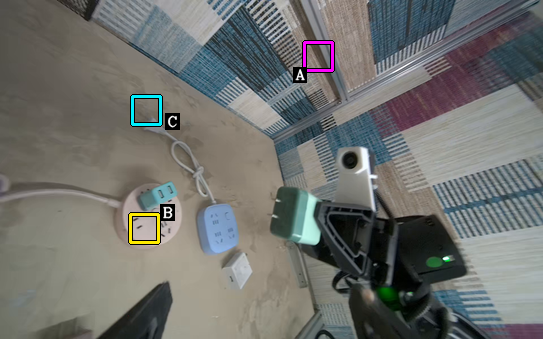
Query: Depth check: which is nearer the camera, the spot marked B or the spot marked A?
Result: The spot marked B
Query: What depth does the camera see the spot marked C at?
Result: 41.6 centimeters
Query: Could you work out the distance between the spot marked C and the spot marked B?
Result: 24.4 centimeters
